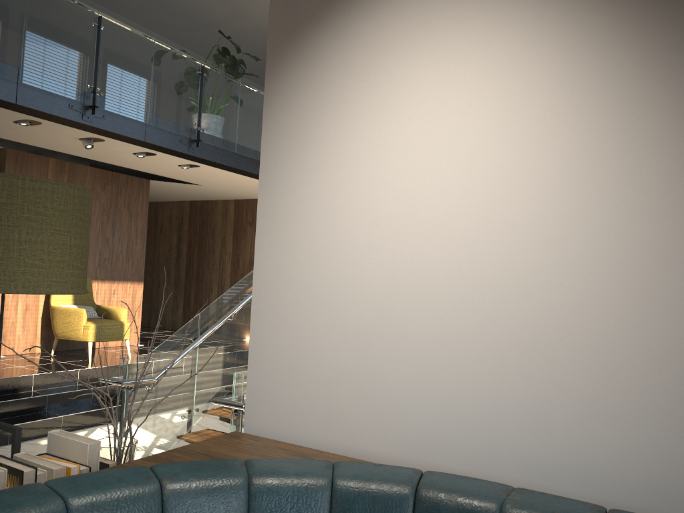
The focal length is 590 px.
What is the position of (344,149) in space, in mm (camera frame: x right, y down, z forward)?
(6, -300, 1548)

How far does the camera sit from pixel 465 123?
4.54ft

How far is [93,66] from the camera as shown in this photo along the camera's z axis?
6.07 metres

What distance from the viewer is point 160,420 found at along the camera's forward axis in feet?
16.2

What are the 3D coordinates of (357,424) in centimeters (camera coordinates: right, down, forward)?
(4, 40, 149)

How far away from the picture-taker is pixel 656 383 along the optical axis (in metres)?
1.16

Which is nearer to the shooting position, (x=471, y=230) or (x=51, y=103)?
(x=471, y=230)

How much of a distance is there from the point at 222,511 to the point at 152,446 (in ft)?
13.3

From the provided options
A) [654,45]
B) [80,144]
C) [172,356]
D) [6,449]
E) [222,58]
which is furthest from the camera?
[222,58]

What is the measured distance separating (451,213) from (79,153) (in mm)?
7521

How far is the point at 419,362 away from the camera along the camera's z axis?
1412mm

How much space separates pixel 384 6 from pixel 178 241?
11343 millimetres

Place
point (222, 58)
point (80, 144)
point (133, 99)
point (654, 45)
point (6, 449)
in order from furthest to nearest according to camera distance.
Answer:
point (222, 58), point (80, 144), point (133, 99), point (6, 449), point (654, 45)

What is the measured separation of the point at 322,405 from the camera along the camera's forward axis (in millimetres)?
1541

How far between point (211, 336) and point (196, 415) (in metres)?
0.70

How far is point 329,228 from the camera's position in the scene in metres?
1.56

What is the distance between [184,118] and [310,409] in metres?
6.28

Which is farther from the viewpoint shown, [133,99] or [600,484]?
[133,99]

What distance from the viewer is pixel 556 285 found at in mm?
1264

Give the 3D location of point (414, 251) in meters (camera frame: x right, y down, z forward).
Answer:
(0.18, -0.03, 1.43)

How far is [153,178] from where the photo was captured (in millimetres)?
11599

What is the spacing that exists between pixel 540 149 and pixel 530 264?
0.25m

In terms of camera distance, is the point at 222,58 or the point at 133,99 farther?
the point at 222,58
